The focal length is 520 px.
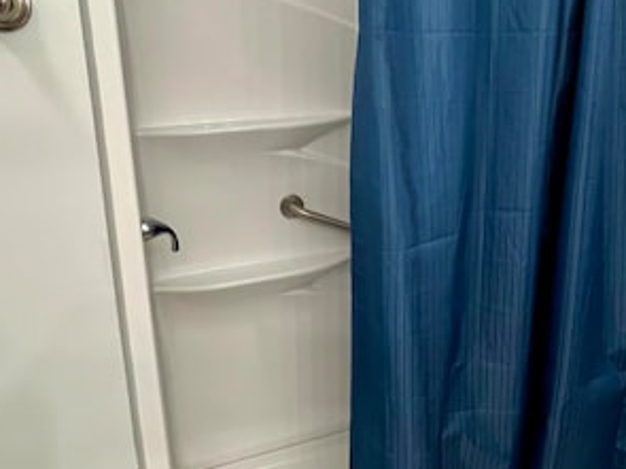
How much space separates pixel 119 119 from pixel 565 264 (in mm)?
947

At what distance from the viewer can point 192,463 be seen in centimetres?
177

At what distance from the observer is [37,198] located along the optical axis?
0.81 meters

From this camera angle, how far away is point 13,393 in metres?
0.89

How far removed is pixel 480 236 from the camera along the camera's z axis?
1.11 meters

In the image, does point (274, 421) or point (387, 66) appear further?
point (274, 421)

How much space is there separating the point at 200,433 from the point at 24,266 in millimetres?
1077

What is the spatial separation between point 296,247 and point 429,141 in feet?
2.52

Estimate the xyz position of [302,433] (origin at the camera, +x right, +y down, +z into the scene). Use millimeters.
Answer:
(-16, 631, 1851)

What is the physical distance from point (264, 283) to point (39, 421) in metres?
0.75

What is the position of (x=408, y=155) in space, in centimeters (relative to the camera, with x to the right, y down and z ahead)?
(19, -16, 100)

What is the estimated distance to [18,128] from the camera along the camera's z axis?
0.77m

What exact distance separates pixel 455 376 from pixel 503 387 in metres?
0.12

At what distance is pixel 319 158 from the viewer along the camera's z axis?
5.22ft

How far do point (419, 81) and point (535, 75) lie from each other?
0.83ft

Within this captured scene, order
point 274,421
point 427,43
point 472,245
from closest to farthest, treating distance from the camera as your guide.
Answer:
point 427,43, point 472,245, point 274,421

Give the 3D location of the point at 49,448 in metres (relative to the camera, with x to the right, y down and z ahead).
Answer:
(-0.40, 0.32, 0.94)

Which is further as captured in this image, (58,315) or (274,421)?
(274,421)

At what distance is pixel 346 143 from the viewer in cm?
159

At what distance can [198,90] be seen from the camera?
1.44m

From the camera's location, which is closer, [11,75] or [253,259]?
[11,75]

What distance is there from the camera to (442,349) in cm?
115

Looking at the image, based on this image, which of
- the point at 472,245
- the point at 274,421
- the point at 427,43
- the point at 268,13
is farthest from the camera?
the point at 274,421
